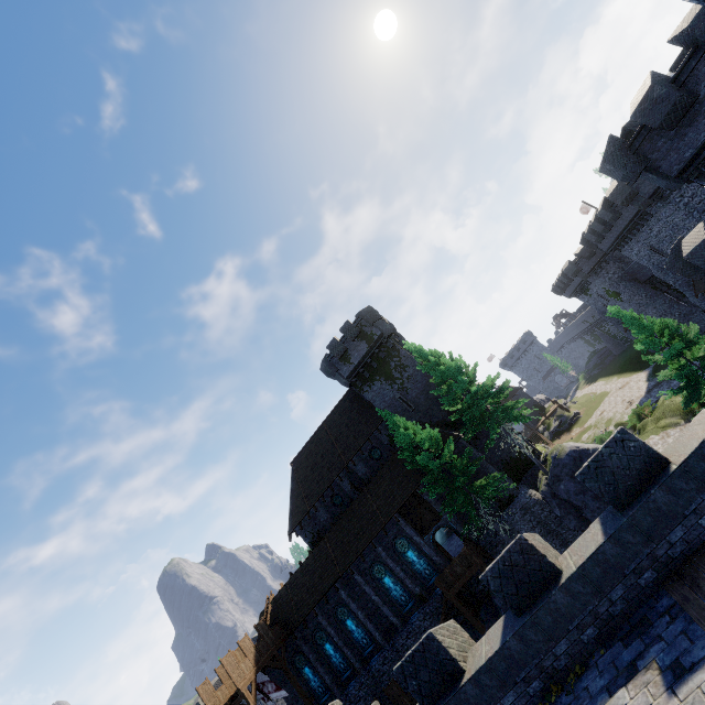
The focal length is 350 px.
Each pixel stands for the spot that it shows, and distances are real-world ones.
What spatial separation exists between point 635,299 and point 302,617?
5340 centimetres

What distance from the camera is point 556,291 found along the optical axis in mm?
58938

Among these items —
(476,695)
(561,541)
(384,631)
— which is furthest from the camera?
(384,631)

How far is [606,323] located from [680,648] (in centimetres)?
7586

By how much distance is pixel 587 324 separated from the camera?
7219cm

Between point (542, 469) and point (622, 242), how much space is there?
28.6 metres

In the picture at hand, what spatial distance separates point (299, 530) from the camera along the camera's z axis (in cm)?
3494

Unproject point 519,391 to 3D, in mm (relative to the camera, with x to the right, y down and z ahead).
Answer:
(31868, 7467, 67312)

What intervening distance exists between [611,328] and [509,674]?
76847mm

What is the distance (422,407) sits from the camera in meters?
32.1

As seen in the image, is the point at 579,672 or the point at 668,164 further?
the point at 668,164

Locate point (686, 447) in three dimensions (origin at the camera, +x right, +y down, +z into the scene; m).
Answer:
(6.27, 1.79, 6.61)

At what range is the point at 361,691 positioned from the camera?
27578mm

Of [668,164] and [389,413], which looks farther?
[389,413]

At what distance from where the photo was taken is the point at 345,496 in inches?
1325

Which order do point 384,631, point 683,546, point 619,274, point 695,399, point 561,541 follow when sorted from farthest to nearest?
1. point 619,274
2. point 384,631
3. point 561,541
4. point 695,399
5. point 683,546

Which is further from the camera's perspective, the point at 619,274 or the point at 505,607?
the point at 619,274

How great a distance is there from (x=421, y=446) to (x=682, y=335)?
696 inches

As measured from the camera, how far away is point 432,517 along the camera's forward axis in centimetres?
2786

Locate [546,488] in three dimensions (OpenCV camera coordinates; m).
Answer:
(12.96, 9.07, 23.50)

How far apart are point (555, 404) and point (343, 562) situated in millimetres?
49652

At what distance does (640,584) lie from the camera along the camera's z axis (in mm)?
6426

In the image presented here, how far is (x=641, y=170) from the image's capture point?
16906 mm
